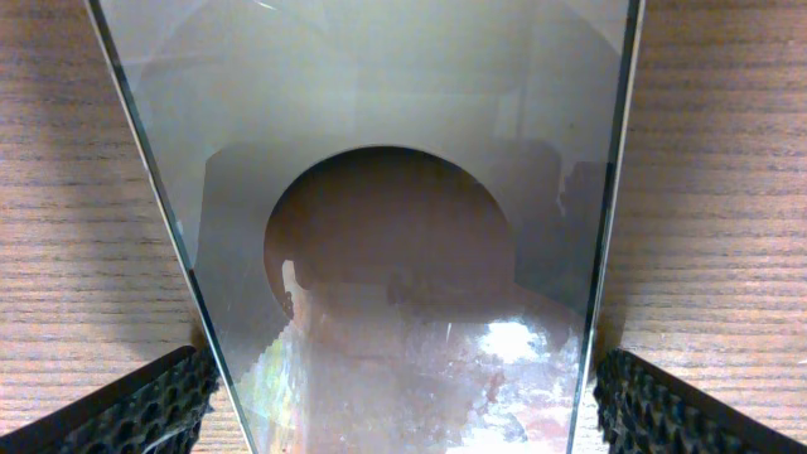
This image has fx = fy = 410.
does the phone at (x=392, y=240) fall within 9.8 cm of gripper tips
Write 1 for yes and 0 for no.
1

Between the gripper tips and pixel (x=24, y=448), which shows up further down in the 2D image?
pixel (x=24, y=448)

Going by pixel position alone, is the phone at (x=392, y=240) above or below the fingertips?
above

